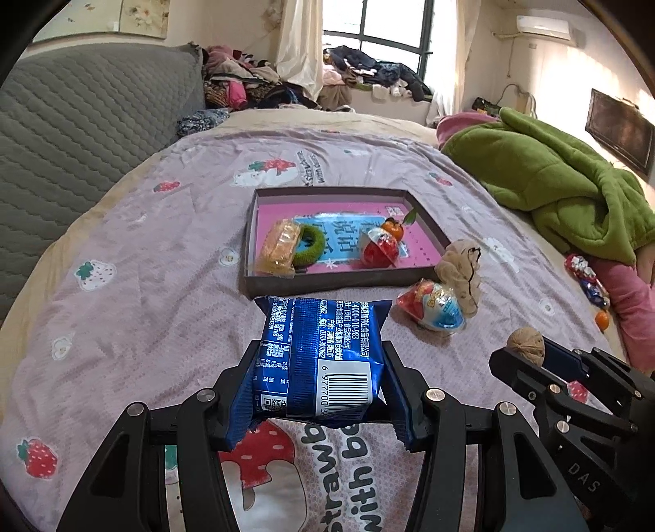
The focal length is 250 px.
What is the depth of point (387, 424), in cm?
18.5
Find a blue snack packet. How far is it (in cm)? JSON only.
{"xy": [319, 362], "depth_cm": 9.7}
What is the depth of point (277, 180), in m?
0.514
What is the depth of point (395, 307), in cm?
29.3
